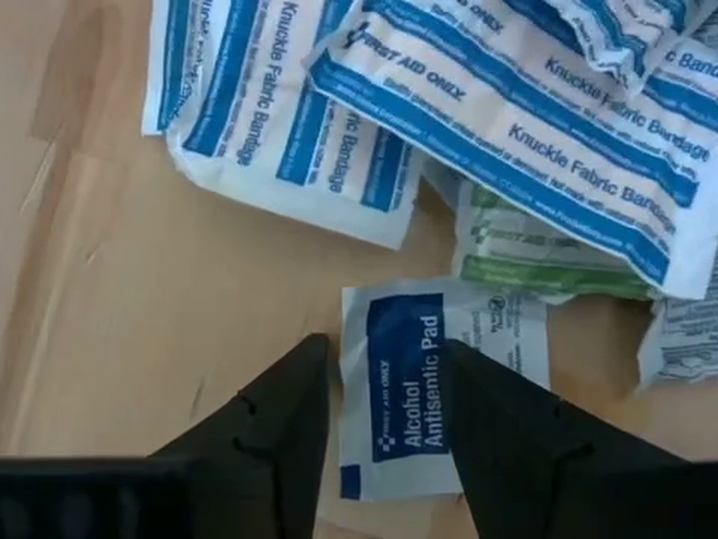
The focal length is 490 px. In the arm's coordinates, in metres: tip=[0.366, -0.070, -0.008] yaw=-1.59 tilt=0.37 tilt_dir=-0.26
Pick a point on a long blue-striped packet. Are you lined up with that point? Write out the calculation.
Long blue-striped packet: at (465, 74)
Going straight down, the gripper lands at: (383, 359)
Offset right in the image ≈ 0.013 m
Offset up in the image ≈ 0.057 m
Image right, in the arm's axes = (cos(yaw), sin(yaw)) = (cos(-1.59), sin(-1.59)) = (-0.019, -1.000)
Image up, in the arm's axes = (-sin(yaw), cos(yaw)) = (1.000, -0.019)
Move = offset right * image right + offset up * image up = 0.013 * (-0.019, -1.000) + 0.057 * (1.000, -0.019) = (0.057, -0.014) m
Target = tip + move = (0.366, -0.070) + (0.057, -0.014) = (0.423, -0.084) m
Length of the move = sqrt(0.057^2 + (-0.014)^2) = 0.059 m
Lined up (within 0.02 m)? 0.059 >= 0.02, so no
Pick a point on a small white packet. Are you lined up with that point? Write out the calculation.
Small white packet: at (403, 315)
Going straight down, the gripper lands at: (383, 359)
Offset right in the image ≈ 0.004 m
Offset up in the image ≈ 0.010 m
Image right, in the arm's axes = (cos(yaw), sin(yaw)) = (cos(-1.59), sin(-1.59)) = (-0.019, -1.000)
Image up, in the arm's axes = (-sin(yaw), cos(yaw)) = (1.000, -0.019)
Move = offset right * image right + offset up * image up = 0.004 * (-0.019, -1.000) + 0.010 * (1.000, -0.019) = (0.010, -0.004) m
Target = tip + move = (0.366, -0.070) + (0.010, -0.004) = (0.376, -0.074) m
Length of the move = sqrt(0.010^2 + (-0.004)^2) = 0.011 m
Lined up (within 0.02 m)? 0.011 < 0.02, so yes
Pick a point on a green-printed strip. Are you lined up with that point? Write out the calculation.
Green-printed strip: at (542, 279)
Going straight down, the gripper lands at: (383, 359)
Offset right in the image ≈ 0.034 m
Offset up in the image ≈ 0.018 m
Image right, in the arm's axes = (cos(yaw), sin(yaw)) = (cos(-1.59), sin(-1.59)) = (-0.019, -1.000)
Image up, in the arm's axes = (-sin(yaw), cos(yaw)) = (1.000, -0.019)
Move = offset right * image right + offset up * image up = 0.034 * (-0.019, -1.000) + 0.018 * (1.000, -0.019) = (0.017, -0.034) m
Target = tip + move = (0.366, -0.070) + (0.017, -0.034) = (0.383, -0.104) m
Length of the move = sqrt(0.017^2 + (-0.034)^2) = 0.038 m
Lined up (within 0.02 m)? 0.038 >= 0.02, so no
